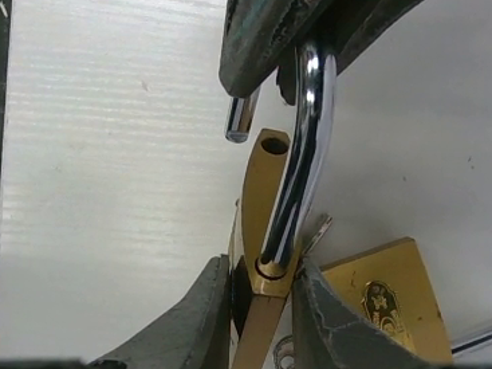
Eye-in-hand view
How far do I shift left or right to line up with the brass padlock at [384, 282]?
A. right: 4.4 cm B. left: 4.4 cm
Answer: A
Determine if the end effector, advanced 0.9 cm along its pointing direction, would still be short of the brass padlock at [384, 282].
A. Yes B. No
Answer: A
